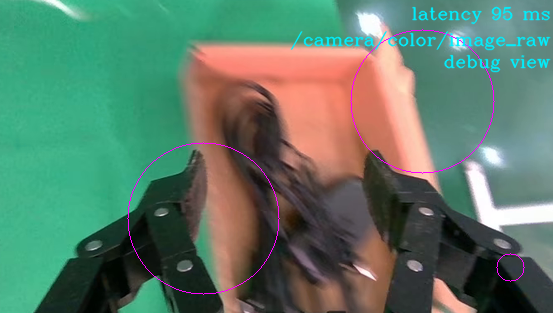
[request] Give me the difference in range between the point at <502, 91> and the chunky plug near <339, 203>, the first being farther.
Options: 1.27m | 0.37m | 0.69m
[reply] 0.69m
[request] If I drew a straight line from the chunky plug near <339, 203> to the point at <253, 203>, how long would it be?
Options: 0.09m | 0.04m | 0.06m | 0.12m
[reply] 0.09m
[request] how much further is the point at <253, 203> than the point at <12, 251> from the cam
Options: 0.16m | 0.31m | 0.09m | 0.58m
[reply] 0.09m
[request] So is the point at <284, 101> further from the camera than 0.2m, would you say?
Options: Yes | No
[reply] Yes
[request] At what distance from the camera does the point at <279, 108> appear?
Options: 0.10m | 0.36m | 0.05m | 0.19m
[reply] 0.36m
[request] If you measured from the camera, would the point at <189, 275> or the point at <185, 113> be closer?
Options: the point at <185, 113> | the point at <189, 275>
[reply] the point at <189, 275>
